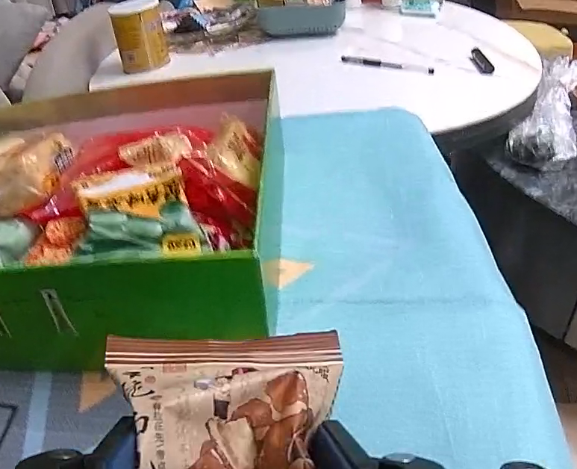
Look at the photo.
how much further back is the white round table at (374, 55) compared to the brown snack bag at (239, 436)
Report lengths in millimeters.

~703 millimeters.

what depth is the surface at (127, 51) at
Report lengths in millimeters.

~856 millimeters.

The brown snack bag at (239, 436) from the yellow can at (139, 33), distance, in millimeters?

~830 millimeters.

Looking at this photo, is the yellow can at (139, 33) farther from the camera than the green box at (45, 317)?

Yep.

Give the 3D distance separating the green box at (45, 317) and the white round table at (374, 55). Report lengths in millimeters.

~724 millimeters.

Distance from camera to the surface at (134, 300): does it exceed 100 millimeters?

Yep.

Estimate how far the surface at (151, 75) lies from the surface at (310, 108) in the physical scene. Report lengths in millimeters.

~312 millimeters.

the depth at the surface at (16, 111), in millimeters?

~382 millimeters.

